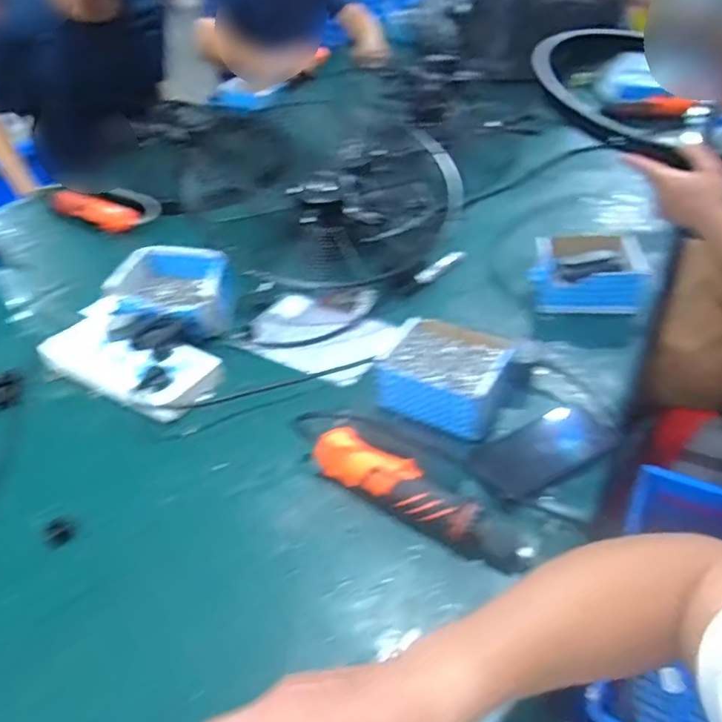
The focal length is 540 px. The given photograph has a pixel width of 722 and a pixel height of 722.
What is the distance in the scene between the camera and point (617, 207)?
1.076 metres

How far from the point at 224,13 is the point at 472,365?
2157mm

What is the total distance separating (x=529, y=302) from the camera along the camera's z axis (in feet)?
2.759

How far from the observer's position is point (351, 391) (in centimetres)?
70.1

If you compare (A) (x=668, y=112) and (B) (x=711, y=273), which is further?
(A) (x=668, y=112)

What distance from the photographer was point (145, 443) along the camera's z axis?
66.8 cm

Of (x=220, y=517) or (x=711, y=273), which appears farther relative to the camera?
(x=711, y=273)

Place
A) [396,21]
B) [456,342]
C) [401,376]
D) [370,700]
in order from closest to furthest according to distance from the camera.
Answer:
[370,700], [401,376], [456,342], [396,21]

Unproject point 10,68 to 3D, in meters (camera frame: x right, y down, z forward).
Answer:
(-0.877, -0.731, 1.400)

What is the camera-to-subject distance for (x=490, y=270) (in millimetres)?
927

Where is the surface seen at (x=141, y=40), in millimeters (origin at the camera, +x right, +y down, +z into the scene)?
(-567, -831, 1443)

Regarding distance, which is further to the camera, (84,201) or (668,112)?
(668,112)

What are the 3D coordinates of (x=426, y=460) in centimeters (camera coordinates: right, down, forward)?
(7.1, 10.7, 57.3)

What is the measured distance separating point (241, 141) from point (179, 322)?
2.369 feet

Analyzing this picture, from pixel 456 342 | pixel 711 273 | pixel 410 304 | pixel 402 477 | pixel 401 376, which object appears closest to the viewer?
pixel 402 477

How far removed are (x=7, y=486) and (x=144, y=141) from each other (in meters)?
1.112

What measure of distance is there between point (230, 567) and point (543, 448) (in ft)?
1.224

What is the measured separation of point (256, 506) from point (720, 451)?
155.9 centimetres

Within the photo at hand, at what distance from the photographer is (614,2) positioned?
4.991 ft

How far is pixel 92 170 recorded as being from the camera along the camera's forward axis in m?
1.459

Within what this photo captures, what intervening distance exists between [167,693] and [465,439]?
0.390m

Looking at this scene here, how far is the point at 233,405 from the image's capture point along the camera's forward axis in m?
0.696

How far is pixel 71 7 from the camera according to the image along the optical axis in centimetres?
123.5
